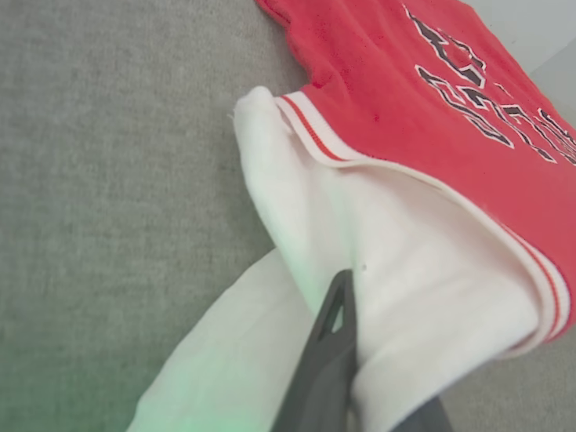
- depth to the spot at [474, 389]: 167 mm
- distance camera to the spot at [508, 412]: 171 mm
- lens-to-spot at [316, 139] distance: 154 mm
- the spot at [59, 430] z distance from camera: 110 mm
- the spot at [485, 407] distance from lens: 166 mm
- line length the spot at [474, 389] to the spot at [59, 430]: 159 mm
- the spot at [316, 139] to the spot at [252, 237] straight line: 46 mm
